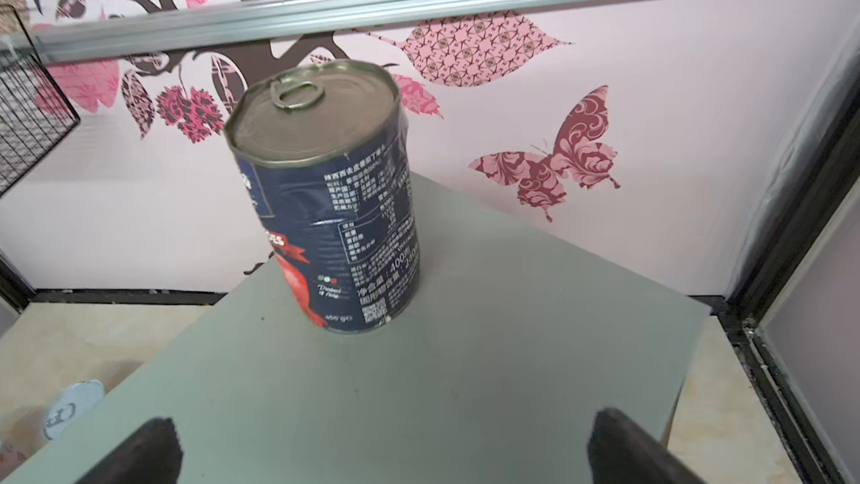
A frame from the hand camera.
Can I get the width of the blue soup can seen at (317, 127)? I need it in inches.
2.6 inches
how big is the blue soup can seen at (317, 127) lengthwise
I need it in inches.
4.9 inches
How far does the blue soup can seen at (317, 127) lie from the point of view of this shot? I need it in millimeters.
168 millimeters
